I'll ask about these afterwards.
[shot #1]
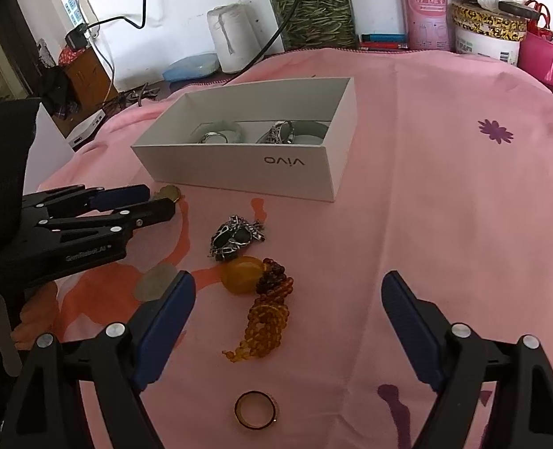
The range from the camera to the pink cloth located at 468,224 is 134 mm.
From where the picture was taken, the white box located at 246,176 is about 189 mm away.
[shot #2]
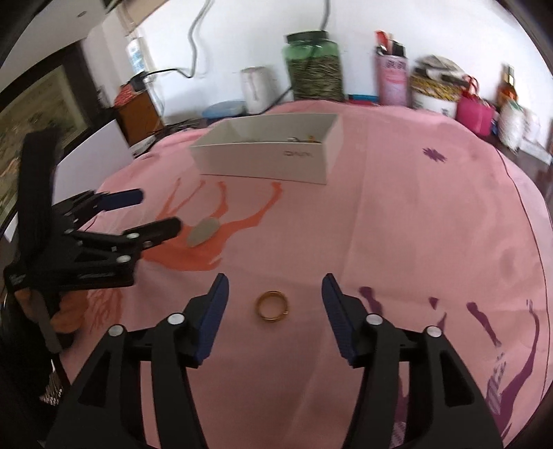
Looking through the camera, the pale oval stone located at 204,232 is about 199 mm away.
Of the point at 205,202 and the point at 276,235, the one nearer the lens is the point at 276,235.
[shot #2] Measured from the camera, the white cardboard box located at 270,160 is 217 mm away.
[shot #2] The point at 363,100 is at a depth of 371 mm.
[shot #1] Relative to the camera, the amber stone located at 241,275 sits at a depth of 147 mm.
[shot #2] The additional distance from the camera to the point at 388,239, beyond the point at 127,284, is 44 mm.
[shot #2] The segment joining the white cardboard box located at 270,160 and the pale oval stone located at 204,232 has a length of 100 mm.
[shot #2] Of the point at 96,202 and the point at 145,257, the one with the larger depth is the point at 145,257.
